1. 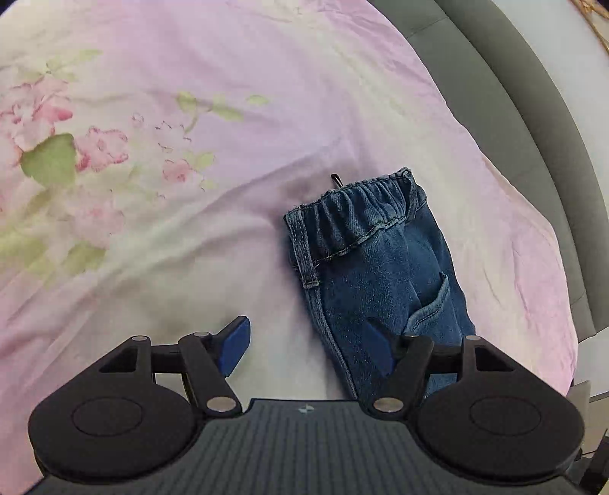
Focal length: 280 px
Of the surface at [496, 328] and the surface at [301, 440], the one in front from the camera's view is the surface at [301, 440].
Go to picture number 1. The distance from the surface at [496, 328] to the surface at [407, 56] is 27 in.
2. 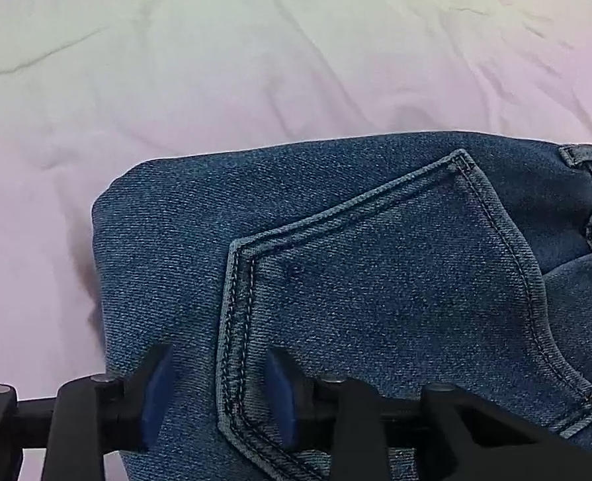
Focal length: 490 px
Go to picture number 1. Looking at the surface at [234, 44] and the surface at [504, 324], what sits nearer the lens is the surface at [234, 44].
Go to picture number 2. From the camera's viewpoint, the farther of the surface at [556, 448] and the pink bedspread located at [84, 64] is the pink bedspread located at [84, 64].
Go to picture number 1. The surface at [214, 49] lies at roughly 9 in from the camera.
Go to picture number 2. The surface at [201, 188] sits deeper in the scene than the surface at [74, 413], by 4 in.
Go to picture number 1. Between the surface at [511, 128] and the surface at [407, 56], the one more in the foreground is the surface at [407, 56].
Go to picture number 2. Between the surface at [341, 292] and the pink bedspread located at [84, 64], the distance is 9 in.
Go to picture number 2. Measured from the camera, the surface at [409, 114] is 12 in away.
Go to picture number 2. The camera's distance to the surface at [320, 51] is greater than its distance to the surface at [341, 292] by 6 in.
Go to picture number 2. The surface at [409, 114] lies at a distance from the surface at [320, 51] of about 3 in.
